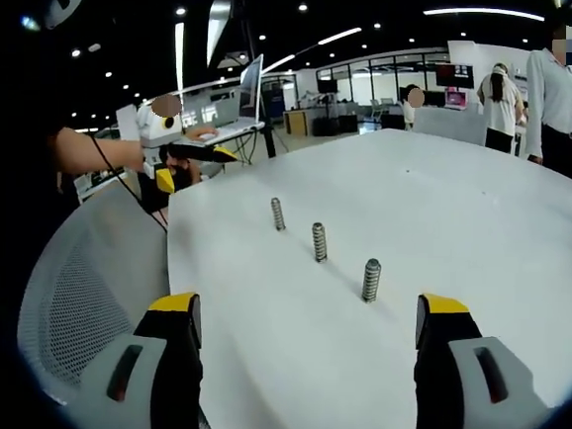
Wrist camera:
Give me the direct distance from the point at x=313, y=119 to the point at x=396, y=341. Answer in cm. It comes to 555.5 cm.
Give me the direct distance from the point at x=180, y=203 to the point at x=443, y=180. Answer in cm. It comes to 73.5 cm.
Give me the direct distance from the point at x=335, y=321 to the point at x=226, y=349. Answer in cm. It comes to 11.9 cm.
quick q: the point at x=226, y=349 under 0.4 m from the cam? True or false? True.
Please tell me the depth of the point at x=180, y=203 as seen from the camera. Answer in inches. Looks like 22.8 in.
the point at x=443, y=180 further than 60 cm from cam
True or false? False.
